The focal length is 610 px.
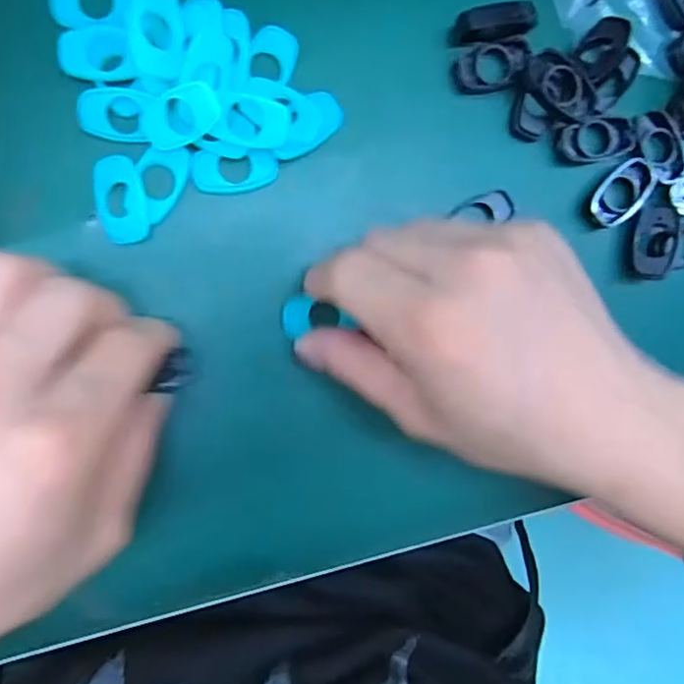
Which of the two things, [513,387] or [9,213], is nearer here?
[513,387]

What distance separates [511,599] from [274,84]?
0.322 m

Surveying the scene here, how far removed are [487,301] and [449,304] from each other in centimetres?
1.2

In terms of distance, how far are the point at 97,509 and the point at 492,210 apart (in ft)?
0.612

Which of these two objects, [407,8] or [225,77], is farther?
[407,8]

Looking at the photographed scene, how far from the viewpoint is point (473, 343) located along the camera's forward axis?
0.181 meters

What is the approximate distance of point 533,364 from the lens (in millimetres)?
189

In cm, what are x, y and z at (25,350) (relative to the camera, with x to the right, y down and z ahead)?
(-9.2, 0.2, 17.2)

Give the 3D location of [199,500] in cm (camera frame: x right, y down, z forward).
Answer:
(-6.4, 7.0, 26.8)

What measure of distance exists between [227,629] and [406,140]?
24.9cm

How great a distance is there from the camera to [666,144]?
27.0cm

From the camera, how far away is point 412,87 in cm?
25.6

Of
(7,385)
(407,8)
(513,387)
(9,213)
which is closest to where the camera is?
(7,385)

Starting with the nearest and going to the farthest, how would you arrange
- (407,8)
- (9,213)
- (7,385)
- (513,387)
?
(7,385) → (513,387) → (9,213) → (407,8)

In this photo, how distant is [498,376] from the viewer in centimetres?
18.3

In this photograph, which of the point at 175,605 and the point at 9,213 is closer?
the point at 9,213

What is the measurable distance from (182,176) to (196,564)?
16.4 centimetres

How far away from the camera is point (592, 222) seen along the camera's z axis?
10.66 inches

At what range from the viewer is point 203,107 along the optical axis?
217 mm

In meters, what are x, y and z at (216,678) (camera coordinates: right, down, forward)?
(-0.060, 0.161, 0.290)

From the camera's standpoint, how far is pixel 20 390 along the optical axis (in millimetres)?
164

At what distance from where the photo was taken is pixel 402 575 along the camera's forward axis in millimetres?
384

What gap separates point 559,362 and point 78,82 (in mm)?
199
